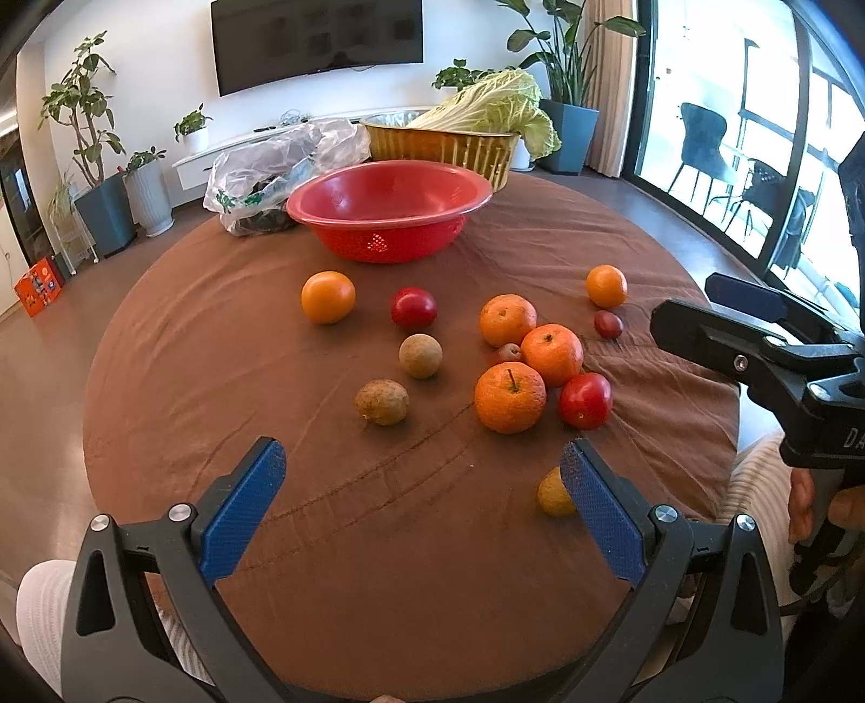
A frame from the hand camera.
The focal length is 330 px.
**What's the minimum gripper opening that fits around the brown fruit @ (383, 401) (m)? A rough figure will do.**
0.03

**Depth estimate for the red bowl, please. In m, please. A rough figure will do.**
0.36

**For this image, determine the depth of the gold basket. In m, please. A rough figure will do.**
0.37

